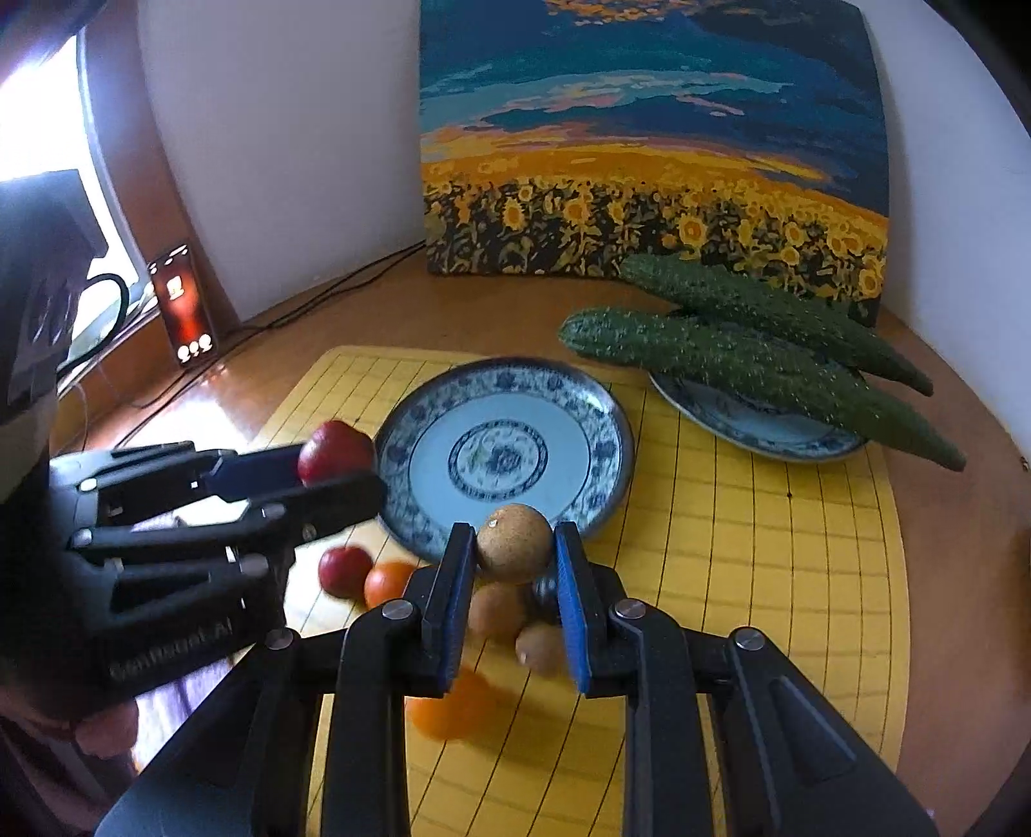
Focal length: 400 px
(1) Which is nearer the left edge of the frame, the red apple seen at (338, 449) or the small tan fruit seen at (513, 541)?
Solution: The red apple.
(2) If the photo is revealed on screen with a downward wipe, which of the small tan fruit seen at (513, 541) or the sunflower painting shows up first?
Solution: The sunflower painting.
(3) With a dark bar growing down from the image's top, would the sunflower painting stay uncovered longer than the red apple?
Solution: No.
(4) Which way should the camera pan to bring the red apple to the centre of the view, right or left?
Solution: Left.
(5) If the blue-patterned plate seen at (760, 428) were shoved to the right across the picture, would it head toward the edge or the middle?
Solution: The edge.
